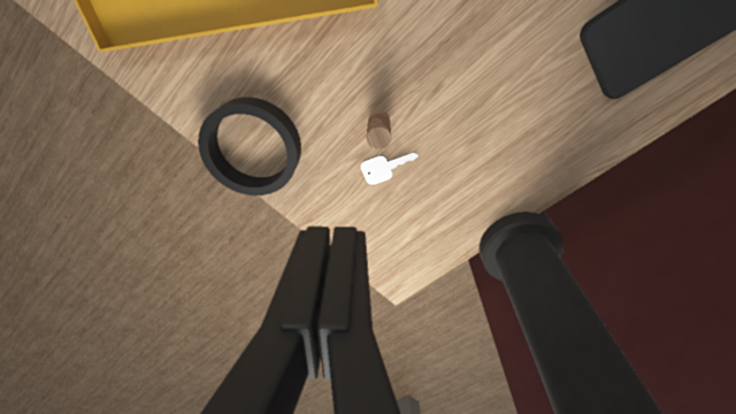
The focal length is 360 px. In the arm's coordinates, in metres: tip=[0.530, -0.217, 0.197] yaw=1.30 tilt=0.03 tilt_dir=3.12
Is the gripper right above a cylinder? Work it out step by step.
Cylinder: pixel (378, 130)
Spot straight below the gripper: (367, 60)
Gap right in the picture ≈ 0.012 m
Gap up in the picture ≈ -0.050 m
Picture right, in the arm's axes = (cos(yaw), sin(yaw)) = (cos(1.30), sin(1.30)) = (0.267, 0.964)
Picture up, in the arm's axes = (-sin(yaw), cos(yaw)) = (-0.964, 0.267)
Move = gap right · picture right + gap up · picture up = 0.012 · (0.267, 0.964) + (-0.050) · (-0.964, 0.267) = (0.051, -0.002) m
Goal = tip + move = (0.530, -0.217) + (0.051, -0.002) = (0.581, -0.219) m
Length of the move = √(0.051² + (-0.002)²) = 0.051 m
Lined up (within 0.02 m)? 0.051 ≥ 0.02, so no
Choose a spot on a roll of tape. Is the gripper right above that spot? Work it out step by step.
Roll of tape: pixel (230, 171)
Spot straight below the gripper: (367, 60)
Gap right in the picture ≈ -0.140 m
Gap up in the picture ≈ -0.108 m
Picture right, in the arm's axes = (cos(yaw), sin(yaw)) = (cos(1.30), sin(1.30)) = (0.267, 0.964)
Picture up, in the arm's axes = (-sin(yaw), cos(yaw)) = (-0.964, 0.267)
Move = gap right · picture right + gap up · picture up = -0.140 · (0.267, 0.964) + (-0.108) · (-0.964, 0.267) = (0.067, -0.164) m
Goal = tip + move = (0.530, -0.217) + (0.067, -0.164) = (0.597, -0.381) m
Length of the move = √(0.067² + (-0.164)²) = 0.177 m
Lined up (within 0.02 m)? 0.177 ≥ 0.02, so no
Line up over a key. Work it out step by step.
Key: pixel (383, 167)
Spot straight below the gripper: (367, 60)
Gap right in the picture ≈ 0.017 m
Gap up in the picture ≈ -0.104 m
Picture right, in the arm's axes = (cos(yaw), sin(yaw)) = (cos(1.30), sin(1.30)) = (0.267, 0.964)
Picture up, in the arm's axes = (-sin(yaw), cos(yaw)) = (-0.964, 0.267)
Move = gap right · picture right + gap up · picture up = 0.017 · (0.267, 0.964) + (-0.104) · (-0.964, 0.267) = (0.105, -0.011) m
Goal = tip + move = (0.530, -0.217) + (0.105, -0.011) = (0.635, -0.228) m
Length of the move = √(0.105² + (-0.011)²) = 0.106 m
Already lined up (within 0.02 m)? 0.106 ≥ 0.02, so no
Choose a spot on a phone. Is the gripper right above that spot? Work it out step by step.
Phone: pixel (651, 38)
Spot straight below the gripper: (367, 60)
Gap right in the picture ≈ 0.238 m
Gap up in the picture ≈ 0.020 m
Picture right, in the arm's axes = (cos(yaw), sin(yaw)) = (cos(1.30), sin(1.30)) = (0.267, 0.964)
Picture up, in the arm's axes = (-sin(yaw), cos(yaw)) = (-0.964, 0.267)
Move = gap right · picture right + gap up · picture up = 0.238 · (0.267, 0.964) + 0.020 · (-0.964, 0.267) = (0.044, 0.235) m
Goal = tip + move = (0.530, -0.217) + (0.044, 0.235) = (0.574, 0.018) m
Length of the move = √(0.044² + 0.235²) = 0.239 m
Lined up (within 0.02 m)? 0.239 ≥ 0.02, so no
